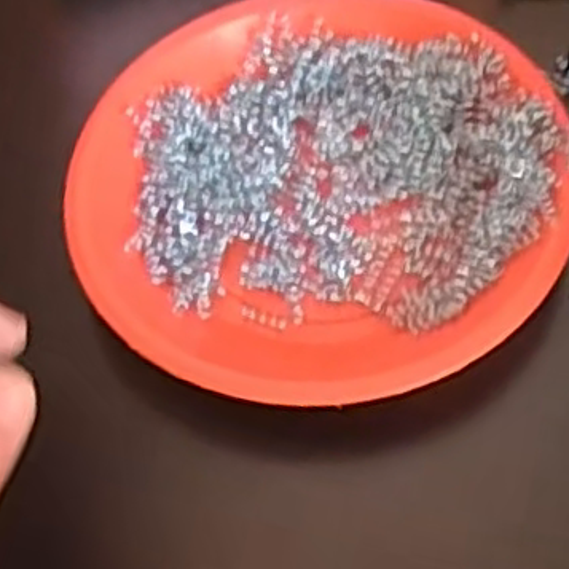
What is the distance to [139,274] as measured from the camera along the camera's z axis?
0.390m

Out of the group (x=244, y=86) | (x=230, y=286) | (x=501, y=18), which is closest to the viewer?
(x=230, y=286)

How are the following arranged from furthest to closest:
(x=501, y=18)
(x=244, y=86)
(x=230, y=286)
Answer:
(x=501, y=18) > (x=244, y=86) > (x=230, y=286)

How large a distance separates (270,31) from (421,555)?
0.756ft

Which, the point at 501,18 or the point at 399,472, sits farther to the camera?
the point at 501,18

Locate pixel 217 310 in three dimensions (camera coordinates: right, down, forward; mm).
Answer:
(-26, 10, 387)

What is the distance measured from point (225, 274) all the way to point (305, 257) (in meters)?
0.032

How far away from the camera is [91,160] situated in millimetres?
410

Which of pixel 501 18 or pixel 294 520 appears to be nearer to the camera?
pixel 294 520

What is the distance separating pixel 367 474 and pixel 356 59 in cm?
17.5

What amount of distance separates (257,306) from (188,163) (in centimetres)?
7.1

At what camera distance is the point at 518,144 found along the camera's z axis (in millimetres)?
385

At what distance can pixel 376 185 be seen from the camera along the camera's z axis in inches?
16.00

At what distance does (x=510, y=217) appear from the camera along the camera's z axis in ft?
1.234

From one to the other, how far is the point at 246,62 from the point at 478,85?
0.334 feet

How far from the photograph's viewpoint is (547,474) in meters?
0.392

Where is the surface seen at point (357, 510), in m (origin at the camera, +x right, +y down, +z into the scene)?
(0.029, 0.091, 0.401)

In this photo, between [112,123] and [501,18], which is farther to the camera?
[501,18]

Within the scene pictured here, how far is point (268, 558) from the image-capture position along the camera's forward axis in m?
0.398

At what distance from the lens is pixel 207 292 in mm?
391

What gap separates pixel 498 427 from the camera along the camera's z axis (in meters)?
0.398

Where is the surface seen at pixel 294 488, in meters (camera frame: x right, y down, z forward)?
(0.004, 0.083, 0.407)

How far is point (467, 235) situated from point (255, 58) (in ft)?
0.411
